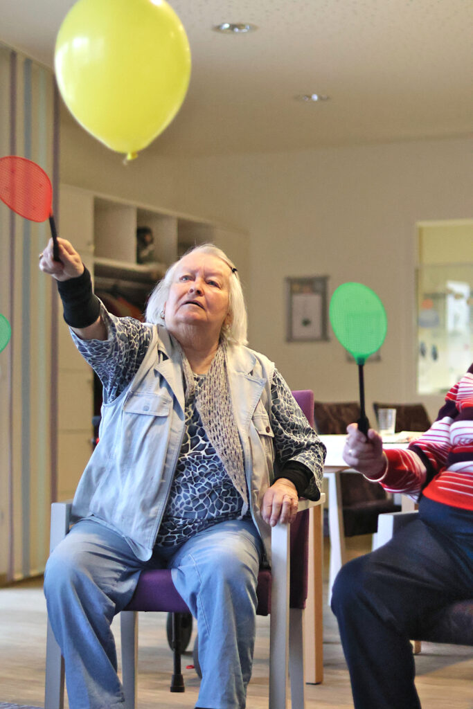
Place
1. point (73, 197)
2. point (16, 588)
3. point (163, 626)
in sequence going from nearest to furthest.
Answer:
point (163, 626) → point (16, 588) → point (73, 197)

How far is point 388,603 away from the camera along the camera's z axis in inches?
65.0

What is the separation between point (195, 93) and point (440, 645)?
143 inches

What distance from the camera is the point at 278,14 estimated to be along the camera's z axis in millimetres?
4109

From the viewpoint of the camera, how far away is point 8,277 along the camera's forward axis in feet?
14.2

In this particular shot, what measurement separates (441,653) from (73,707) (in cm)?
164

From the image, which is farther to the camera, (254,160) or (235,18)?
(254,160)

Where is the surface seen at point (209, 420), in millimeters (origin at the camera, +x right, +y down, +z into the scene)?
(-66, 162, 2059)

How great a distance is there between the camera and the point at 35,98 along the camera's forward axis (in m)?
4.56

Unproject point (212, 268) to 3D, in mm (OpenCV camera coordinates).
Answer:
(-64, -233, 2266)

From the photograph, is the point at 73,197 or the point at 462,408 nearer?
the point at 462,408

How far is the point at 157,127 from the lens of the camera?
5.39 ft

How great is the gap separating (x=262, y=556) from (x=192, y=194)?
5.34 meters

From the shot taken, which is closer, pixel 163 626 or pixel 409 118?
pixel 163 626

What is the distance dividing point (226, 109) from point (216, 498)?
4116 millimetres

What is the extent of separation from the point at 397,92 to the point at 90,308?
398 centimetres

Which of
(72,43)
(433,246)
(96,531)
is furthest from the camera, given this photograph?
(433,246)

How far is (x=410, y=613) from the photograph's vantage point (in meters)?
1.65

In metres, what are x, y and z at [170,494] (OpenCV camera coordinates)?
(-0.16, 0.33, 1.99)

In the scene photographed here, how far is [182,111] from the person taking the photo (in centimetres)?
566

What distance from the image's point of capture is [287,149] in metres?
6.70

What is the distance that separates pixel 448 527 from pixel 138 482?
0.70 m

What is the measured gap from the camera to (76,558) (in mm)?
1877
